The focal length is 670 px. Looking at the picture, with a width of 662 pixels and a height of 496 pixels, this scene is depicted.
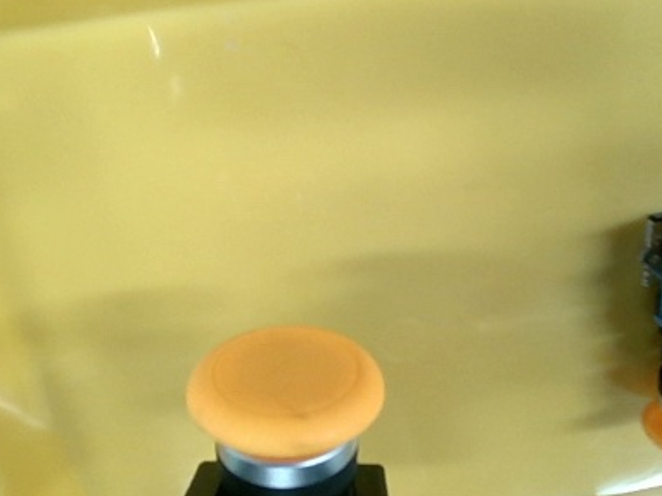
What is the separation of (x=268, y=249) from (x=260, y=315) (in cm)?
2.2

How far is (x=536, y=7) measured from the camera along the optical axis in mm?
179

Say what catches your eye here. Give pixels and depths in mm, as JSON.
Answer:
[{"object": "yellow-capped button", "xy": [286, 401], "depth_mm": 129}]

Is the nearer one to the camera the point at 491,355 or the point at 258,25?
the point at 258,25

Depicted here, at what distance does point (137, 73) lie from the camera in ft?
0.570

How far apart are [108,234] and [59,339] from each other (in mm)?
38

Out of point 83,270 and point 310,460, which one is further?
point 83,270

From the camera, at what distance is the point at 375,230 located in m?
0.199

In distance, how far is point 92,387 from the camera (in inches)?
8.20

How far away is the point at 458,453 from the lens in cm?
23.7

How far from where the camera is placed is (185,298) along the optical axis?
0.657 ft

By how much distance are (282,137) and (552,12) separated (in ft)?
0.263

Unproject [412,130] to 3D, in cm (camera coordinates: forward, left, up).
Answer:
(18.8, -2.3, 3.3)

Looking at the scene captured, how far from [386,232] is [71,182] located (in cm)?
9.0

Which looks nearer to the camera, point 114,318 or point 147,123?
point 147,123

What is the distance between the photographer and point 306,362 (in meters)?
0.140

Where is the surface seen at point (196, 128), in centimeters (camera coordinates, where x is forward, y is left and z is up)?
(18.1, 3.6, 3.2)

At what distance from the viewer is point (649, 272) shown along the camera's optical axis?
21.3cm
